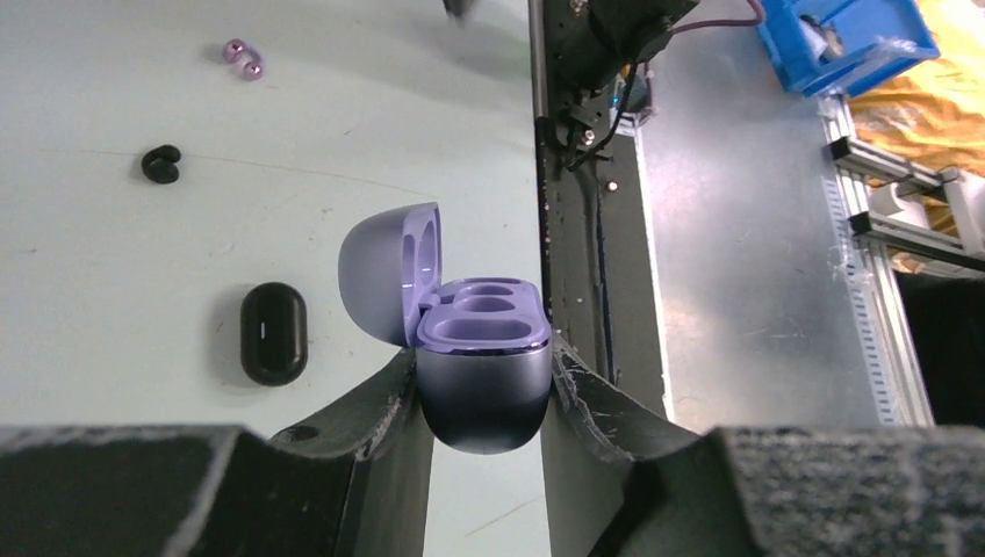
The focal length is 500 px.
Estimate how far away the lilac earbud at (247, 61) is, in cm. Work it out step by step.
True span: about 3.4 cm
Endpoints: (228, 41), (261, 76)
Span in the image = sqrt((261 - 228)^2 + (76 - 41)^2) = 48 px
Distance = focal length * true span / span in the image = 500 * 3.4 / 48 = 35.4 cm
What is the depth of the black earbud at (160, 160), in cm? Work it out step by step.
True span: about 2.5 cm
Endpoints: (160, 146), (160, 183)
Span in the image = 183 - 146 = 37 px
Distance = focal length * true span / span in the image = 500 * 2.5 / 37 = 33.8 cm
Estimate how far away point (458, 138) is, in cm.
44.3
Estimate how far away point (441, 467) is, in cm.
4.3
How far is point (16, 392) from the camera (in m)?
0.267
